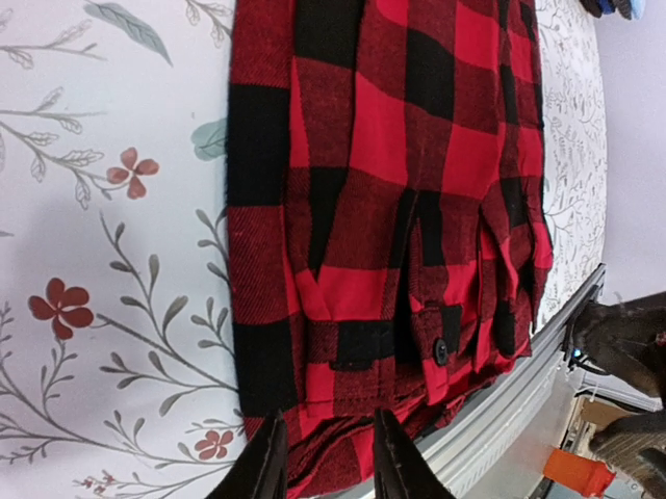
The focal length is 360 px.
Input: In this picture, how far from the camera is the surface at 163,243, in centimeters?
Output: Approx. 10.1 cm
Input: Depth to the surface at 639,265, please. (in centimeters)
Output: Approx. 52.9 cm
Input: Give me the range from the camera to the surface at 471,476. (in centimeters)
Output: Approx. 28.4 cm
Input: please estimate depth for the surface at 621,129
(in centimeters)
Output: Approx. 49.2 cm
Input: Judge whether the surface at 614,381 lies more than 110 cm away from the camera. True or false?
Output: False
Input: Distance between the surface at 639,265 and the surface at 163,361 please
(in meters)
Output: Approx. 0.803 m
